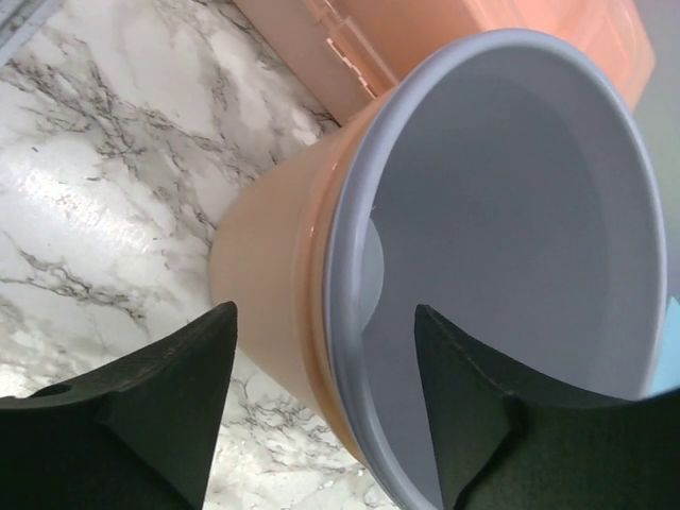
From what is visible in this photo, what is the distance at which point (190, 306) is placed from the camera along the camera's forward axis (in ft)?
1.245

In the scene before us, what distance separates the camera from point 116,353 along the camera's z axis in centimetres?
34.8

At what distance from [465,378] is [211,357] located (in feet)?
0.231

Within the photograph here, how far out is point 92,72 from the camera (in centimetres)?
33.6

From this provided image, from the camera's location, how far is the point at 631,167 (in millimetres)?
251

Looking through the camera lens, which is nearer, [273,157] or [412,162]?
[412,162]

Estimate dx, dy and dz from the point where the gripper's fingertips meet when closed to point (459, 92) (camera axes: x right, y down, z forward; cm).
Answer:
(7.1, -11.1, 8.0)

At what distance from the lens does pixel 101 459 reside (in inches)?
2.57

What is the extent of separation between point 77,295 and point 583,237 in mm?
387

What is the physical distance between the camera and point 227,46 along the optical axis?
393 mm

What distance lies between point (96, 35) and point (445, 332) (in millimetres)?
380

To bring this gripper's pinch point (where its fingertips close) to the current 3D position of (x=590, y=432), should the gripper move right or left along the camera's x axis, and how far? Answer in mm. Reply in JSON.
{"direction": "right", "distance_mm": 35}

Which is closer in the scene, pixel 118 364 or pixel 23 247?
pixel 118 364

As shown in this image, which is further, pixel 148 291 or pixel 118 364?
pixel 148 291

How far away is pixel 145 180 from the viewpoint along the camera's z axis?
357mm

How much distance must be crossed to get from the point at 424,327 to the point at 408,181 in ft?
0.840

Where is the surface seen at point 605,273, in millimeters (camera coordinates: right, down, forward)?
(180, 9, 284)

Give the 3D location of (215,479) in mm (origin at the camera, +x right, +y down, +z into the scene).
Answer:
(-122, 209, 393)

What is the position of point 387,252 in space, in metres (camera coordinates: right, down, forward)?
(0.050, -0.009, 0.479)

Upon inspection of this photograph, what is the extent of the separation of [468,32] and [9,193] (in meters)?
0.356

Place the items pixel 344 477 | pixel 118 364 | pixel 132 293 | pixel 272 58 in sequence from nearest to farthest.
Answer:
pixel 118 364
pixel 132 293
pixel 272 58
pixel 344 477

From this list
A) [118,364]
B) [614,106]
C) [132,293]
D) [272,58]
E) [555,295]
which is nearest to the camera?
[118,364]

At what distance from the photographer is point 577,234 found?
0.290 metres

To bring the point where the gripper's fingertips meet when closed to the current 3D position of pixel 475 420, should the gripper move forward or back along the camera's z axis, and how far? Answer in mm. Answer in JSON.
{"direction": "back", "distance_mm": 67}

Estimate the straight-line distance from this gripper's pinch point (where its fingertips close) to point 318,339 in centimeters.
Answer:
1.1

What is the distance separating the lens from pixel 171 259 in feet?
1.214

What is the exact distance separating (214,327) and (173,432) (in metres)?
0.034
